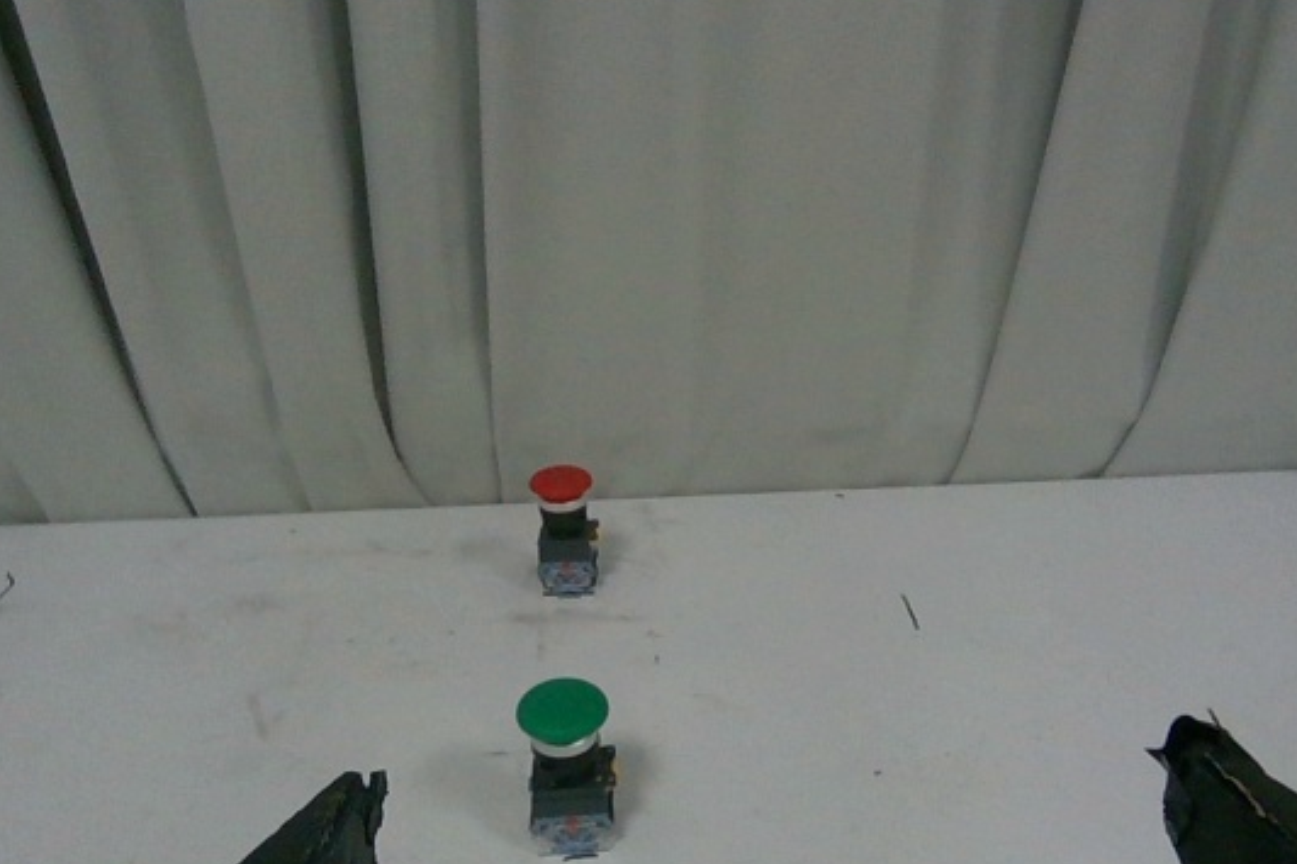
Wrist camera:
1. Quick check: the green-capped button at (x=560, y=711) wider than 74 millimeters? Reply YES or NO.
NO
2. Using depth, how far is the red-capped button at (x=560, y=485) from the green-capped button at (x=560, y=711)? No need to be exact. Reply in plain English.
About 207 millimeters apart.
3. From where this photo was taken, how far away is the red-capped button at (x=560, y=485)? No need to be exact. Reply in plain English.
Around 582 millimeters.
